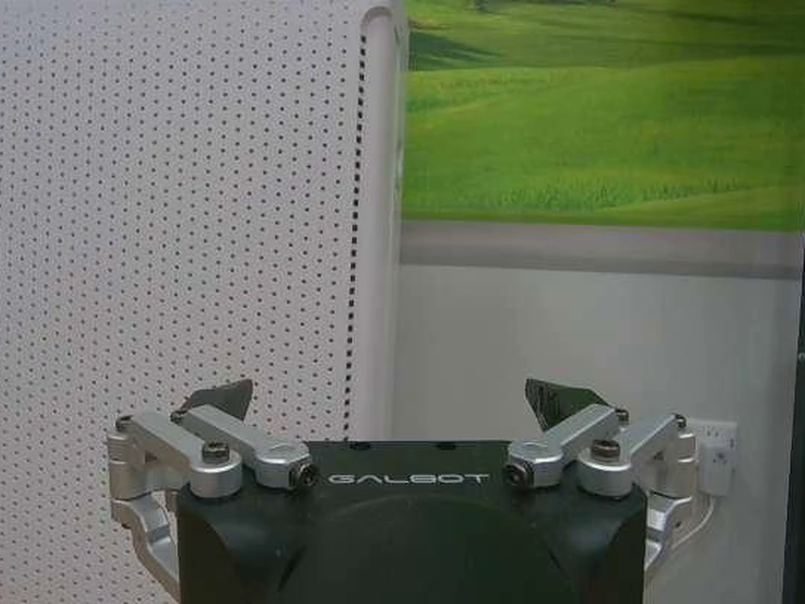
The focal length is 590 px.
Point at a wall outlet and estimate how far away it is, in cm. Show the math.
Pixel: (715, 434)
Edge pixels: (713, 421), (713, 495)
Apparent size = 495 − 421 = 74 px
Physical size ≈ 12.4 cm
Distance from the camera = focal length × physical size ÷ apparent size = 590 × 12.4 ÷ 74 = 98.9 cm
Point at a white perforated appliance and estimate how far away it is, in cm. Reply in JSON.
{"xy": [178, 119], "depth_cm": 66.4}
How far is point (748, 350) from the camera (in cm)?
100.7
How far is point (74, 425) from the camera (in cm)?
69.8
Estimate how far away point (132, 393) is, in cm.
68.3
